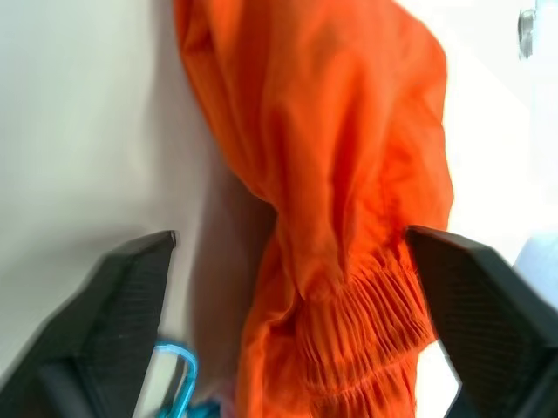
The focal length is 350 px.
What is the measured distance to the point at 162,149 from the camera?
113 millimetres

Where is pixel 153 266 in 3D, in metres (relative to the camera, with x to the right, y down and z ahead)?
(-0.029, 0.014, 0.082)

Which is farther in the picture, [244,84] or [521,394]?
[244,84]

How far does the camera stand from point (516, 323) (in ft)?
0.203

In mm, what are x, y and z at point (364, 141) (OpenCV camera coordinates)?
(24, -18, 94)

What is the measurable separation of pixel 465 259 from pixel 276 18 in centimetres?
7.4

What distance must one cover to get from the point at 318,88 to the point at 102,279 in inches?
2.58

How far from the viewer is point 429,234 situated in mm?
89

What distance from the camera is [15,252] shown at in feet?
0.289

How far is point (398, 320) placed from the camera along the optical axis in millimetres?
108

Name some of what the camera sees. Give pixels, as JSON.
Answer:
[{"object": "blue cord", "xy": [191, 369]}]

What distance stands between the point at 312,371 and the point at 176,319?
51 millimetres

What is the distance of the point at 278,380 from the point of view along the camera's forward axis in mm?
111

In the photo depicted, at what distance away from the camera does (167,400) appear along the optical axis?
121mm

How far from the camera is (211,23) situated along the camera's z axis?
0.296 feet

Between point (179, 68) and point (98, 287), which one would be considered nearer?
point (98, 287)

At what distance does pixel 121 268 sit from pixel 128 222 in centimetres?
4.0
